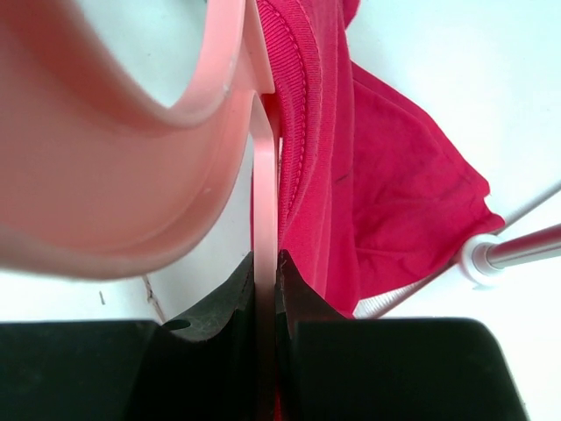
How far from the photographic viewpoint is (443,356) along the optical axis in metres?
0.031

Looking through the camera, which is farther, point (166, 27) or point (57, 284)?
point (166, 27)

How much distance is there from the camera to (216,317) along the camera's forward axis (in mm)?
79

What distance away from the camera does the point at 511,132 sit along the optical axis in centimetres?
42.3

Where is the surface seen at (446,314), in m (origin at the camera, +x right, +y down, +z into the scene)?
(0.182, 0.112, 0.380)

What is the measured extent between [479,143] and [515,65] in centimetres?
12.3

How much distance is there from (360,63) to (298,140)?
38.3 centimetres

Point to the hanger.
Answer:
(263,193)

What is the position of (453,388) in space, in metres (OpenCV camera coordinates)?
(0.015, 0.015, 0.030)

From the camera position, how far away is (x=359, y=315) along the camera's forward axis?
384 mm

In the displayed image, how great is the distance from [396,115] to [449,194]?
0.113 metres

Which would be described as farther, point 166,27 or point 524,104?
point 166,27

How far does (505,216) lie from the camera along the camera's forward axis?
15.77 inches

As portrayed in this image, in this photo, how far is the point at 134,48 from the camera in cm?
48.1

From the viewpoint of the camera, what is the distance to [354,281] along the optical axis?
1.196 ft

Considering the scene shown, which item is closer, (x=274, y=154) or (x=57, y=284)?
(x=274, y=154)

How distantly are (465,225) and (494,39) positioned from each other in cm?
26.1

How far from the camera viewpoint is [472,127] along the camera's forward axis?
1.403 ft
